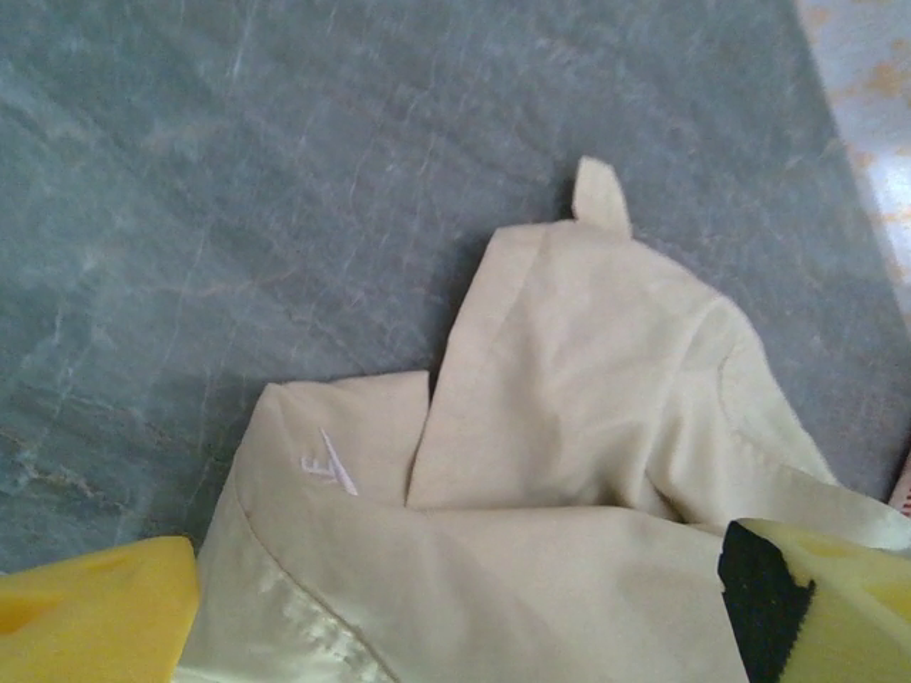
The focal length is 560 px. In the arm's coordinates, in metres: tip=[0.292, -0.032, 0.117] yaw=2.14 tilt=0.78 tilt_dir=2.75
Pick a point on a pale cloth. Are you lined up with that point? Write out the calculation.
Pale cloth: at (527, 537)
Where the gripper would land if lowered straight down: (267, 454)
Error right in the image ≈ 0.096 m
Error up in the image ≈ -0.045 m
Image right, in the arm's axes = (cos(yaw), sin(yaw)) = (cos(2.14), sin(2.14)) = (-0.539, 0.842)
Image up, in the arm's axes = (-sin(yaw), cos(yaw)) = (-0.842, -0.539)
Move = error right × image right + error up × image up = 0.096 × (-0.539, 0.842) + (-0.045) × (-0.842, -0.539) = (-0.014, 0.105) m
New position = tip + move = (0.292, -0.032) + (-0.014, 0.105) = (0.278, 0.073) m
Distance to move = √((-0.014)² + 0.105²) = 0.106 m
Lined up (within 0.02 m)? 0.106 ≥ 0.02, so no
